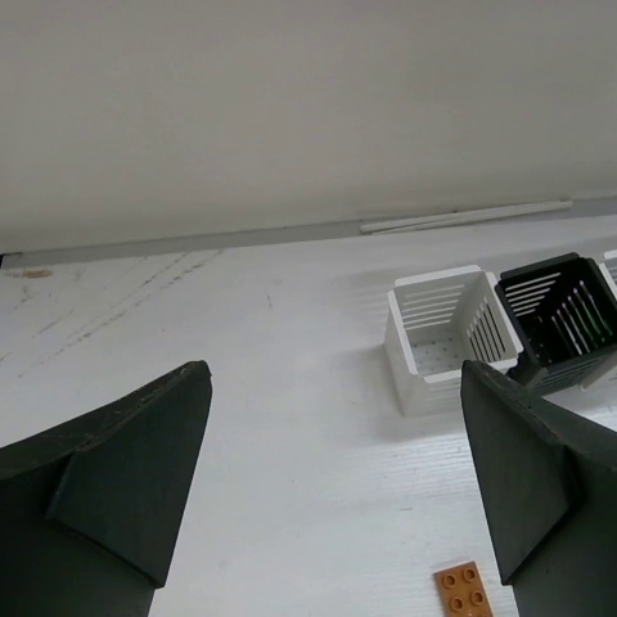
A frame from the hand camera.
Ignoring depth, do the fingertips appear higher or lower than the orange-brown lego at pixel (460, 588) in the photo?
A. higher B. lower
A
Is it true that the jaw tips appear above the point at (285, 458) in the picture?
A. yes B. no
A
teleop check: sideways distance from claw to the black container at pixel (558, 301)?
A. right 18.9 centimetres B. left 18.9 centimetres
A
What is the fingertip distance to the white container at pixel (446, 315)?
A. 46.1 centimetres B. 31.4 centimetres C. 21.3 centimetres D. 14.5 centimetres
B
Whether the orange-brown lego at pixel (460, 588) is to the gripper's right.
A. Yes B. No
A
